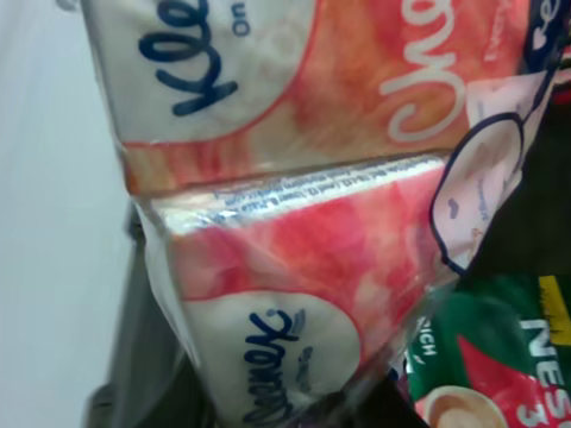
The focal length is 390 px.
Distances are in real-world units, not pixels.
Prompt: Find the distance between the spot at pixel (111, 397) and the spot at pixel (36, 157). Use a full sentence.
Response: The distance from the spot at pixel (111, 397) to the spot at pixel (36, 157) is 19.0 centimetres.

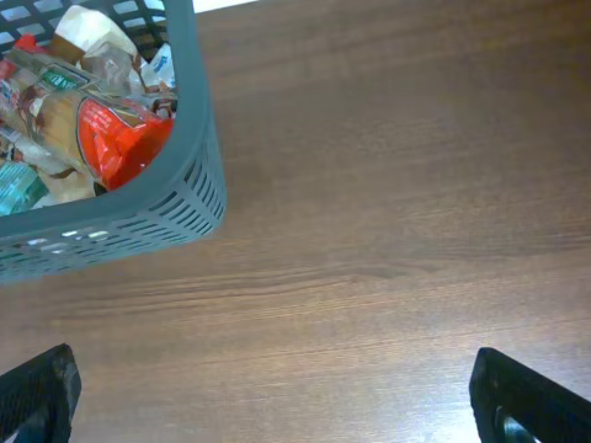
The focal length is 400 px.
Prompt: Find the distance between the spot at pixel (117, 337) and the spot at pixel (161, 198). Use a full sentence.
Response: The distance from the spot at pixel (117, 337) to the spot at pixel (161, 198) is 32.6 centimetres.

